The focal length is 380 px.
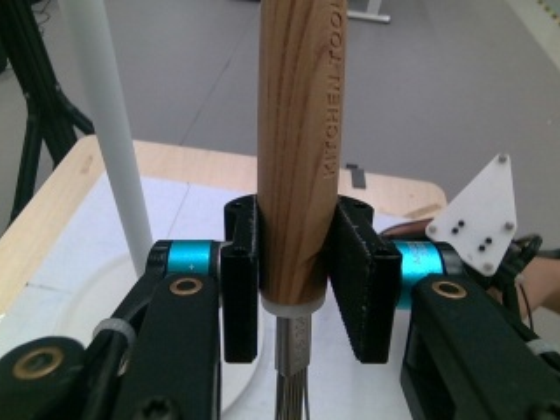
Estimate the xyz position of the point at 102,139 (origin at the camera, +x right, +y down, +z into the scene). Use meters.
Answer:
(-0.098, -0.039, 0.204)

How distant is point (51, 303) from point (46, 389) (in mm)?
408

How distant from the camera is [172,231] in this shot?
1.538 ft

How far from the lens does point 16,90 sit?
1702 mm

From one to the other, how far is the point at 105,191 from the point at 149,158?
3.86 inches

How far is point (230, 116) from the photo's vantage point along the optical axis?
1679 millimetres

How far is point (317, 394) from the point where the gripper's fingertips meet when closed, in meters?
0.301

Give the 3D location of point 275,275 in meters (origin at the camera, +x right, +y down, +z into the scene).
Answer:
(-0.001, 0.017, 0.098)

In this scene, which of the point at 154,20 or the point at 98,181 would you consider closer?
the point at 98,181

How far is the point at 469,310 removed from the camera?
2.60 inches

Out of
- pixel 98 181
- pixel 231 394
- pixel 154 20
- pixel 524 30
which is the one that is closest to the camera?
pixel 231 394

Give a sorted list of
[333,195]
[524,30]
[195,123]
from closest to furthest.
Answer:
[333,195], [195,123], [524,30]

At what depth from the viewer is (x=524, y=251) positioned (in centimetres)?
31.2

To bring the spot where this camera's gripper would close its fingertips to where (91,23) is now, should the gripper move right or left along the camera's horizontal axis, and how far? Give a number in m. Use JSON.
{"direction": "left", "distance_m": 0.088}

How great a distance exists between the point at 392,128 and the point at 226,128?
77.7 cm

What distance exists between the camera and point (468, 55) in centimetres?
244.1

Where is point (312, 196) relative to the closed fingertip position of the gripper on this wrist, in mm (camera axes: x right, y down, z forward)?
(5, -11, -21)

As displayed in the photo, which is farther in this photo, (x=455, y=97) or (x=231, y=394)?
(x=455, y=97)

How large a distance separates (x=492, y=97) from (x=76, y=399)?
8.017 ft

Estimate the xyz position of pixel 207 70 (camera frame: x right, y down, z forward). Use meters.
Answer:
(-0.375, -0.713, 1.928)

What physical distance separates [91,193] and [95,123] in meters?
0.344

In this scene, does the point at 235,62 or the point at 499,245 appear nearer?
the point at 499,245

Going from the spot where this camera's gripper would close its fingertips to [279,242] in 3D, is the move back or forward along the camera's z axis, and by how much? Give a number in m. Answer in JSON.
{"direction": "back", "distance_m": 0.017}

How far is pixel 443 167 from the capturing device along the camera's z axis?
1647 millimetres

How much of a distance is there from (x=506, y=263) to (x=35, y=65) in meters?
1.248

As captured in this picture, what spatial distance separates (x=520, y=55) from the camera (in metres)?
2.514

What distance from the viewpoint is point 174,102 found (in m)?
1.715
